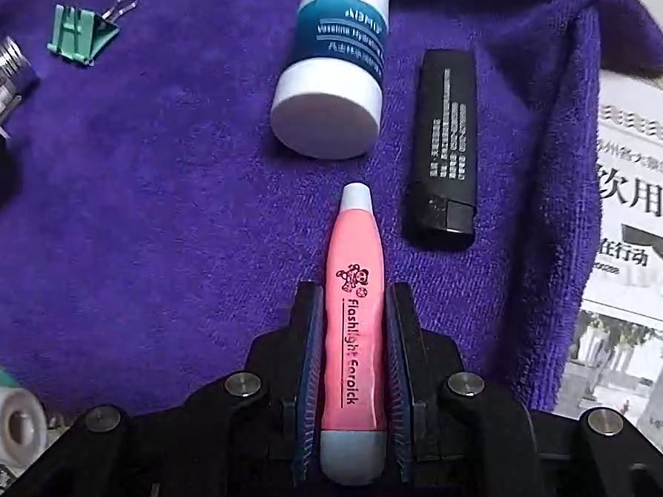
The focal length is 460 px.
Prompt: If this photo were rotated 90 degrees clockwise, would the black rectangular case at column 440, row 149 end up nearer the top or bottom?
Response: Bottom

Prompt: If the image were rotated a full 360 degrees, which side would the black rectangular case at column 440, row 149 be on, right or left?
Response: Right

